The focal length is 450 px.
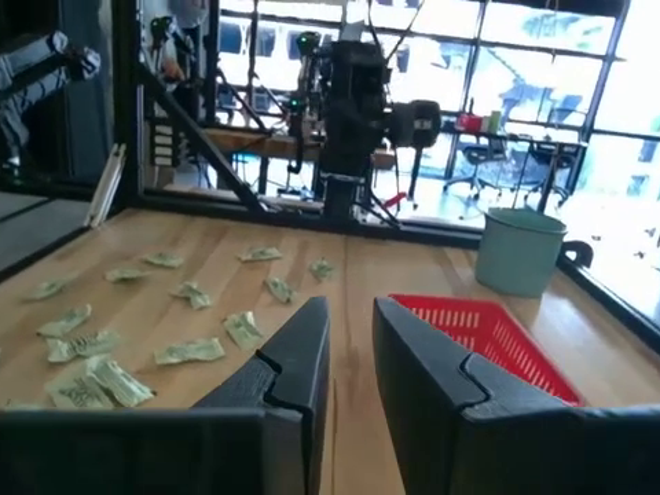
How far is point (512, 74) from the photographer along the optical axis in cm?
404.4

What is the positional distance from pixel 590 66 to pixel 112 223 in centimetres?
445.9

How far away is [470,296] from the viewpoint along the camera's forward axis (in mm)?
591

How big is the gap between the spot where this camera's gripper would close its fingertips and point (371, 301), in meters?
0.433

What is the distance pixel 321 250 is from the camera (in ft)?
2.224

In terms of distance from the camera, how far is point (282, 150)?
1833mm

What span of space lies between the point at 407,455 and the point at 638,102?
16.084 feet

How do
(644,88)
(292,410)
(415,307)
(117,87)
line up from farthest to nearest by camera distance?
1. (644,88)
2. (117,87)
3. (415,307)
4. (292,410)

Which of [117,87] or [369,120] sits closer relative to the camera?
[369,120]

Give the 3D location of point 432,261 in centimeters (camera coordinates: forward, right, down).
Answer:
(69.2, 15.6, 2.2)

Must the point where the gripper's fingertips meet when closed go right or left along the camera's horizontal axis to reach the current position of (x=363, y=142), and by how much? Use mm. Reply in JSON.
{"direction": "right", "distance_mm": 34}

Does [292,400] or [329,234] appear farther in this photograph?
[329,234]

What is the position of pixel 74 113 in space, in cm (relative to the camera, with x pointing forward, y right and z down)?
(220.2, -128.0, -67.3)

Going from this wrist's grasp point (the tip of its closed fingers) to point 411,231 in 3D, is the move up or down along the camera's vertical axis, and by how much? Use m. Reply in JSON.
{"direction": "up", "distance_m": 0.045}

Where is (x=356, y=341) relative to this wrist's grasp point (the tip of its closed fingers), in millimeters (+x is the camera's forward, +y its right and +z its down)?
(341, 19, 76)

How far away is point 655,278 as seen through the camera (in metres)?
3.432

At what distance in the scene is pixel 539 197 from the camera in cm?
408.6

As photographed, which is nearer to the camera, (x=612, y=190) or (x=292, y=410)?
(x=292, y=410)

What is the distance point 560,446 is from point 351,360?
39.0cm

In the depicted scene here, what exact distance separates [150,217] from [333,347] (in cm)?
44.1

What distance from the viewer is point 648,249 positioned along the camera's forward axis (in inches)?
146.60

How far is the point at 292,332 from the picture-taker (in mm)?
85

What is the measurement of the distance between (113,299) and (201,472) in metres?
0.484

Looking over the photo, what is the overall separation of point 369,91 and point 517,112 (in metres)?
4.054

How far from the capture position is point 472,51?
4022mm

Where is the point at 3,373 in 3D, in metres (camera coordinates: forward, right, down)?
(0.340, -0.255, 0.098)

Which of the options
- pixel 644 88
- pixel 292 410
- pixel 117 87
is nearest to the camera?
pixel 292 410
